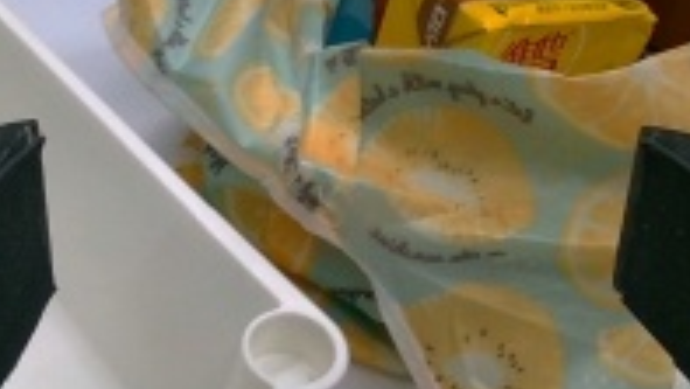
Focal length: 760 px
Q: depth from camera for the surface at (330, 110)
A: approx. 20.2 centimeters
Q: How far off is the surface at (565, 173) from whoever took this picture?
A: approx. 19.0 centimeters
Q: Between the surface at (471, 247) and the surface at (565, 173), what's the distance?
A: approx. 2.9 centimeters
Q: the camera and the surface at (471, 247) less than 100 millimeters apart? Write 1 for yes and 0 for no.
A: 0
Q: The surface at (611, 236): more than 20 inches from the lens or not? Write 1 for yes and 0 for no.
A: 0
